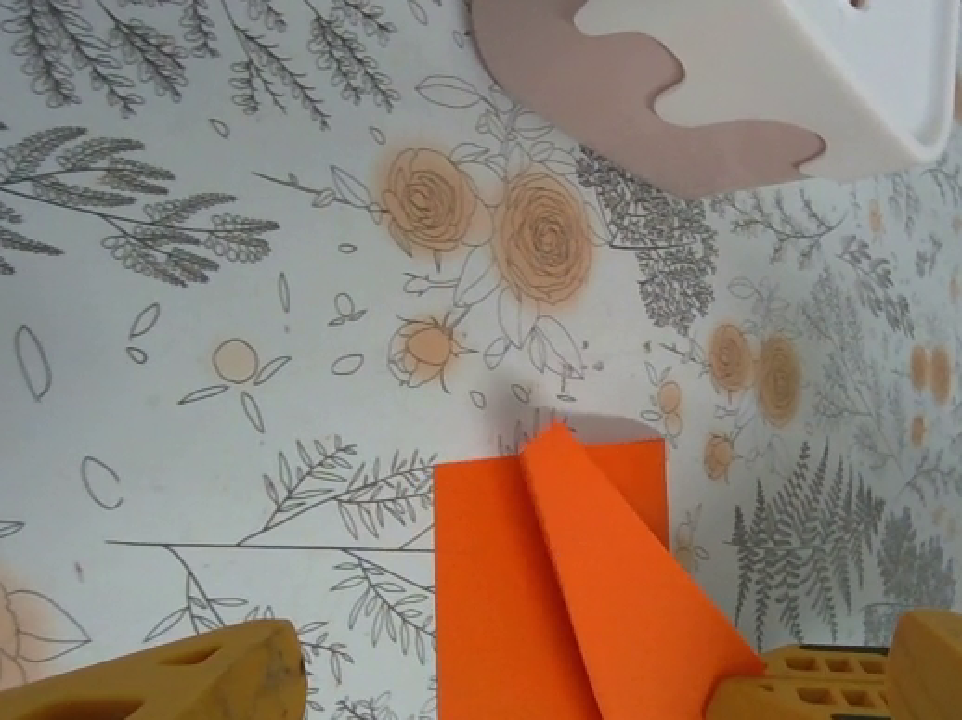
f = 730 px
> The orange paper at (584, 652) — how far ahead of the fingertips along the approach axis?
About 8.8cm.
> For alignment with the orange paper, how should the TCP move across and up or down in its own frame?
0.1cm left, 9.2cm down.
